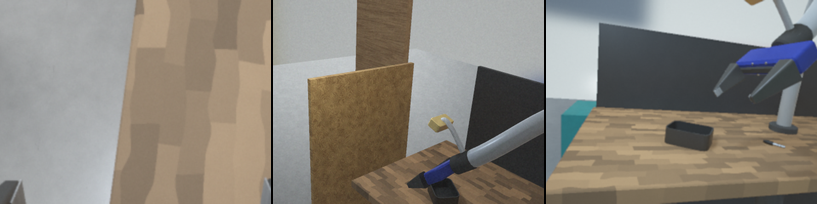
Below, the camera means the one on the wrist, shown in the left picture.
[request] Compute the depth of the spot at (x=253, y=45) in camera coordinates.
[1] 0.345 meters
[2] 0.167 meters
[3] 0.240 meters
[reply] [1] 0.345 meters
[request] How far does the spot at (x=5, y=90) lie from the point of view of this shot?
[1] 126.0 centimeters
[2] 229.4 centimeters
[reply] [1] 126.0 centimeters
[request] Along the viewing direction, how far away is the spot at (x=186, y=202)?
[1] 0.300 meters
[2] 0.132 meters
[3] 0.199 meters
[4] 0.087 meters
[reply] [1] 0.300 meters
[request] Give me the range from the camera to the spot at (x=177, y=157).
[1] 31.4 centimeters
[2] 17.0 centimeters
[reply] [1] 31.4 centimeters
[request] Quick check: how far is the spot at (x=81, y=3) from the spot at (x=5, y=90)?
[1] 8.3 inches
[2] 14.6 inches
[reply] [2] 14.6 inches
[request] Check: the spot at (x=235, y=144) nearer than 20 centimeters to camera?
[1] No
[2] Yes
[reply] [1] No
